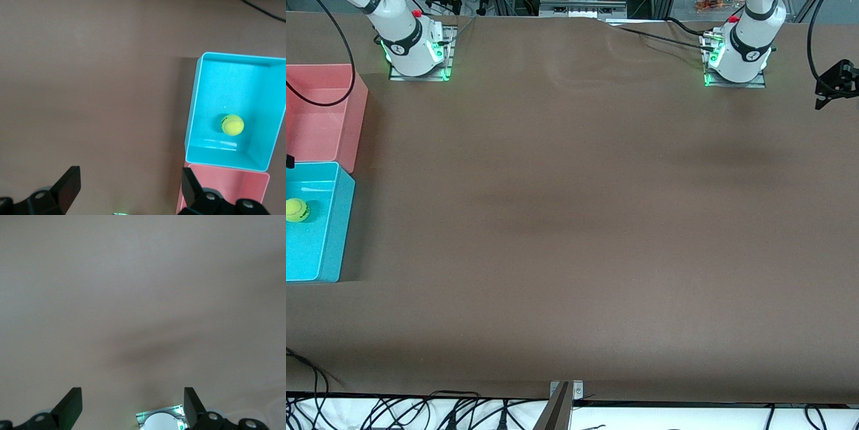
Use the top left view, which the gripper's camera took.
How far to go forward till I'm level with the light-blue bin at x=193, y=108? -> 13.7 inches in the pointing direction.
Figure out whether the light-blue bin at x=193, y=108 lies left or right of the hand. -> Right, I think.
